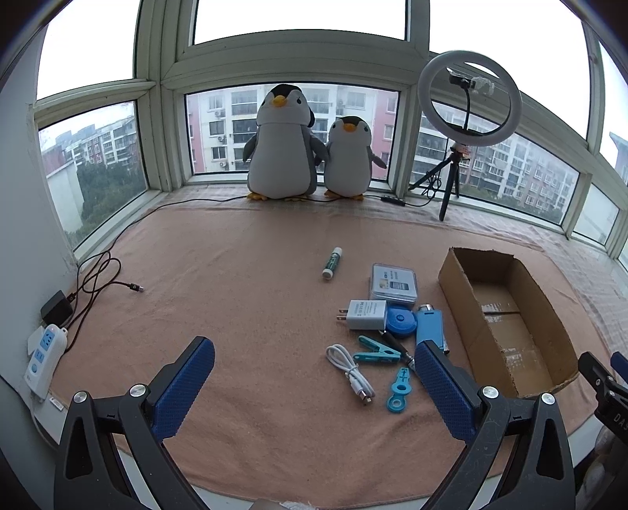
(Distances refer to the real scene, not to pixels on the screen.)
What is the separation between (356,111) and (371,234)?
1.252 ft

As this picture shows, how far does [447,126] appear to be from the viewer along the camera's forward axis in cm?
45.6

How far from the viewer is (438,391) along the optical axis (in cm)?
7.8

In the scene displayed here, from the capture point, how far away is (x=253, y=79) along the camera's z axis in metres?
0.494

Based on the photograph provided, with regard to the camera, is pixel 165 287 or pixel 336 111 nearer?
pixel 165 287

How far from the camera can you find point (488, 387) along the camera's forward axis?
0.205ft

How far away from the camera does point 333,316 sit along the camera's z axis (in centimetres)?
31.7

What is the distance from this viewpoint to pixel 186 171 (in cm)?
67.3

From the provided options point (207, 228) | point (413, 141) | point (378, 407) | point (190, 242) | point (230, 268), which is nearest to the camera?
point (378, 407)

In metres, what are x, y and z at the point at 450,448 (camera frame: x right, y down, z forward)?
(0.141, 0.190, 0.170)

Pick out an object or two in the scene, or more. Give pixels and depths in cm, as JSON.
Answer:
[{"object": "charger", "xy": [365, 314], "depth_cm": 28.5}]

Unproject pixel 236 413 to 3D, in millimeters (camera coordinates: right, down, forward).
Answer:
(-81, 150, 205)

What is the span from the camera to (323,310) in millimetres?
323

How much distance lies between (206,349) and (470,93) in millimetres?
715

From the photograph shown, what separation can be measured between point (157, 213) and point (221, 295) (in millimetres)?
404

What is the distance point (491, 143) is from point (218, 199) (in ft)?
2.394

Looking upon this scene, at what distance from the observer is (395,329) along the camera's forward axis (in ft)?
0.936

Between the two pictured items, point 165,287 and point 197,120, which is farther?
point 197,120
